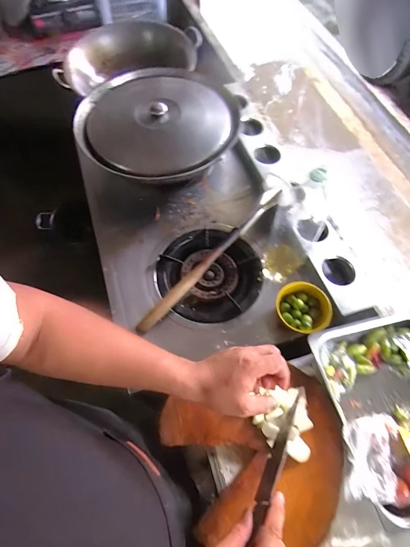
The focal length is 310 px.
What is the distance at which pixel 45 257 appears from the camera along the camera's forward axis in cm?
148.9

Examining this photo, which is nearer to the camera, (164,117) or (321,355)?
(321,355)

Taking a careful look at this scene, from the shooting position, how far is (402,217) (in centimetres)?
216.6

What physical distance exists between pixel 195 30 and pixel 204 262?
840 millimetres

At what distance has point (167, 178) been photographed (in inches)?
29.73

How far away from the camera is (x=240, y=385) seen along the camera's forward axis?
42.5 centimetres

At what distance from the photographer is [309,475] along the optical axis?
53.1cm

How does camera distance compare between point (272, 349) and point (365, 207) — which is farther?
point (365, 207)

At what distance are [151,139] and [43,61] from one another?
0.93 metres

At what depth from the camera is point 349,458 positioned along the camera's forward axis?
0.50 meters

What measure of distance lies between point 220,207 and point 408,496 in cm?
73.0

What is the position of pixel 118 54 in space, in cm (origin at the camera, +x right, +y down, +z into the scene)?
(-32.6, -82.3, 116.9)

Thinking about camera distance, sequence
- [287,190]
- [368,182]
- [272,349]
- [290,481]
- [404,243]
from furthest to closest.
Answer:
1. [368,182]
2. [404,243]
3. [287,190]
4. [290,481]
5. [272,349]

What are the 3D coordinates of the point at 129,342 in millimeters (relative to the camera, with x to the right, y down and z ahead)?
(-102, 94, 422)

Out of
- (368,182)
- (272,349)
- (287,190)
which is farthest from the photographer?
(368,182)

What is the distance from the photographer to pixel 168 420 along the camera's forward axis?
57.6cm

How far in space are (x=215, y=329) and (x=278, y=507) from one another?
1.130 feet

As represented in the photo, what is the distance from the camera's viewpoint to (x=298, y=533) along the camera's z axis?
49.2 cm

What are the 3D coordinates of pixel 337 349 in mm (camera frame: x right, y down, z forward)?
(265, 153, 624)

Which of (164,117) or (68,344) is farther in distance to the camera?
(164,117)

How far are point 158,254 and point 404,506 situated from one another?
2.228ft

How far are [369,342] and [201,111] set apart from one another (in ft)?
2.28

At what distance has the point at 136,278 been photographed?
773 millimetres
